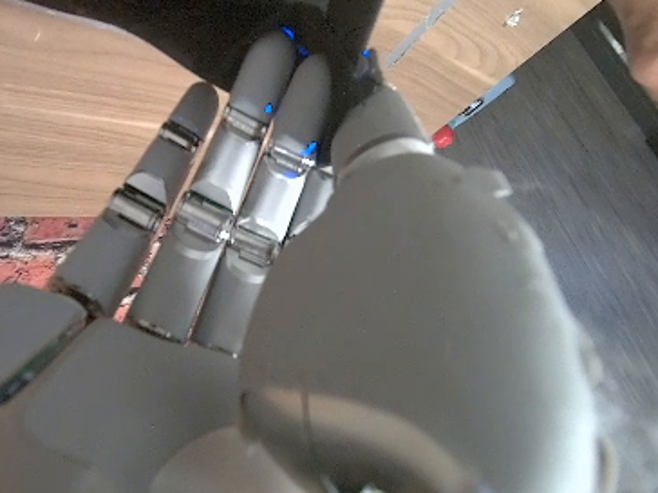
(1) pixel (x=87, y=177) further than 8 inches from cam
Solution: yep
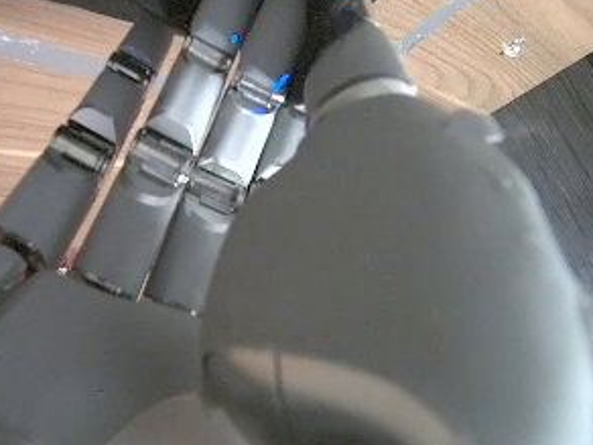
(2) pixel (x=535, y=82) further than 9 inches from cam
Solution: yep
